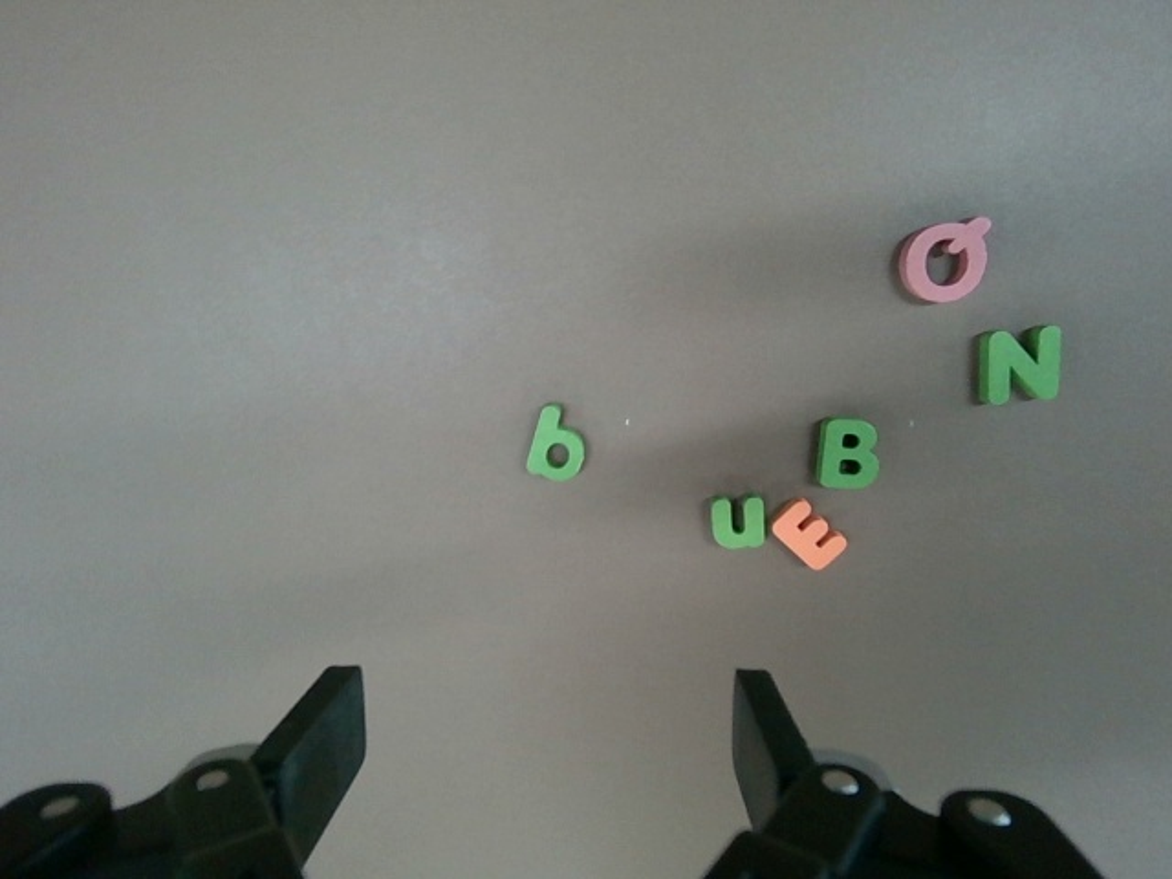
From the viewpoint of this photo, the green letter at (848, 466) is 323 mm away.
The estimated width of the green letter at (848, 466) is 23 mm.
